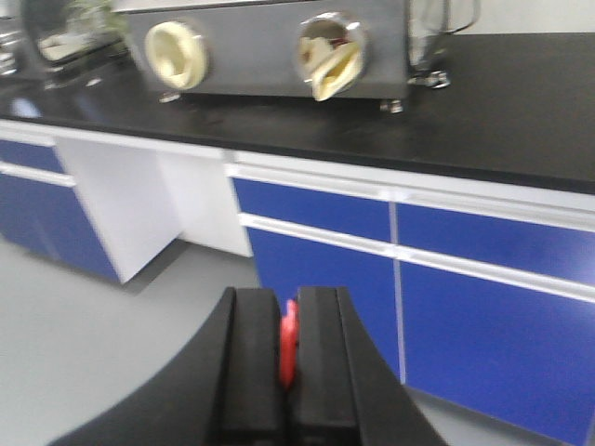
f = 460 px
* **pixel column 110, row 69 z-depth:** 1.575 meters.
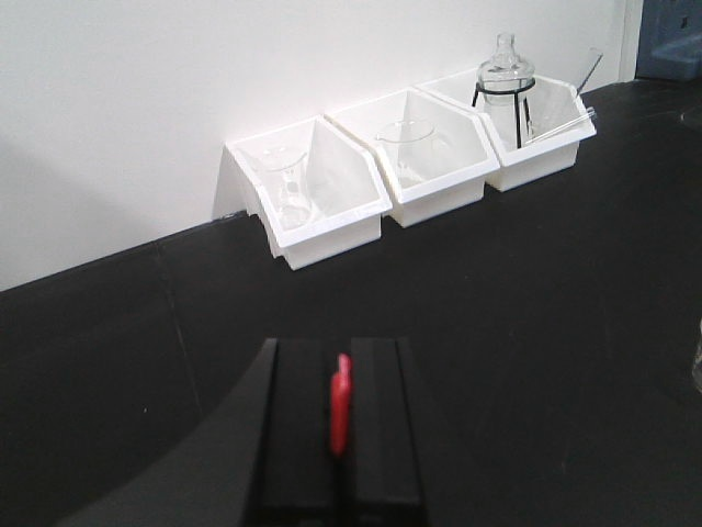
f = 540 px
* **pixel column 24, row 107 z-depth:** 0.671 meters.
